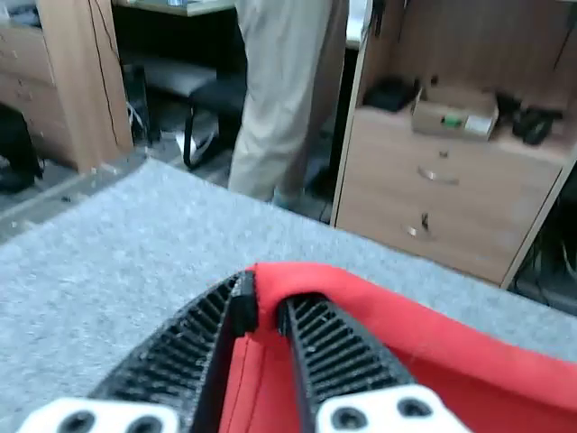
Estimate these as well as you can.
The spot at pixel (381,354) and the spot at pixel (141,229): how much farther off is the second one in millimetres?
Approx. 399 mm
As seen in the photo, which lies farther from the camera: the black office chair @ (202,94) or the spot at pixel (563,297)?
The black office chair @ (202,94)
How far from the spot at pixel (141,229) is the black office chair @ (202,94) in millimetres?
Approx. 1303 mm
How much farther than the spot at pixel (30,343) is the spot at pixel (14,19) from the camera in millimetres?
Approx. 1186 mm
